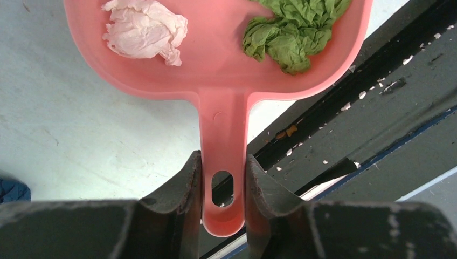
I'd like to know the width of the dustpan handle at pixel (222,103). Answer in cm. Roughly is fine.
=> 2 centimetres
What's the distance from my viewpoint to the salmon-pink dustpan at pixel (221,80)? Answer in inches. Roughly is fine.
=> 5 inches
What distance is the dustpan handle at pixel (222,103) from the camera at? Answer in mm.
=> 120 millimetres
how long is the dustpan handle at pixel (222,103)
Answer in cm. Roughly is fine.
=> 8 centimetres
